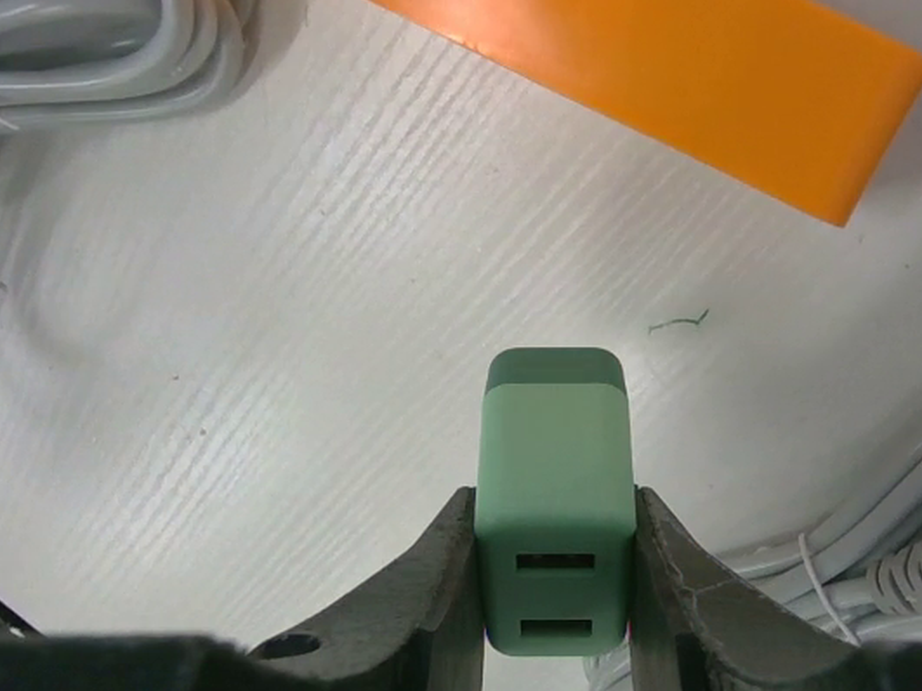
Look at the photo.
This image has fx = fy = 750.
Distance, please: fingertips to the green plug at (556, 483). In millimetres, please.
33 mm.
